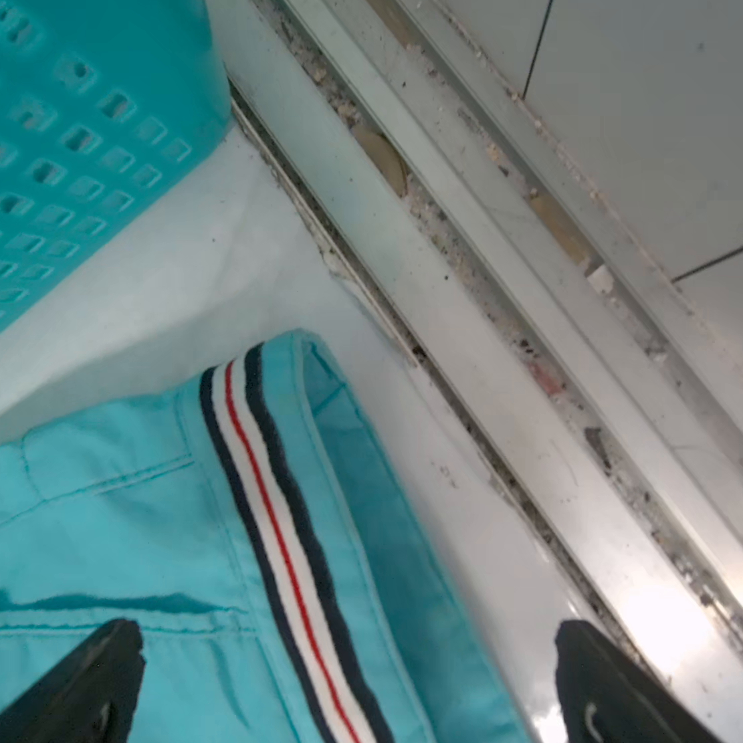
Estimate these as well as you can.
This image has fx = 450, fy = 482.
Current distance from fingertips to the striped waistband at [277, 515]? 3.3 cm.
